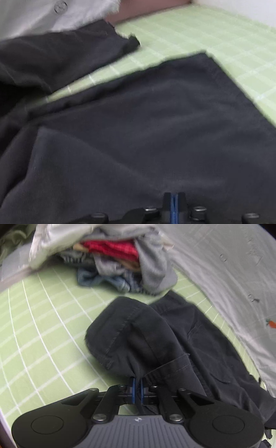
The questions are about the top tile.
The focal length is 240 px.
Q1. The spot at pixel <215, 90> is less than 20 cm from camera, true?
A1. No

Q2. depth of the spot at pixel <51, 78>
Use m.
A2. 0.366 m

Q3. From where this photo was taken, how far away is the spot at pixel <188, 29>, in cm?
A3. 48.2 cm

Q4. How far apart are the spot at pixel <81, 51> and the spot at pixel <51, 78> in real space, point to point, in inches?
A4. 3.6 in

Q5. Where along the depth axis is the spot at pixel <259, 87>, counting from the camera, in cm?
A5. 28.7 cm

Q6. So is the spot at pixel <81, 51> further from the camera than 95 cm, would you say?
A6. No

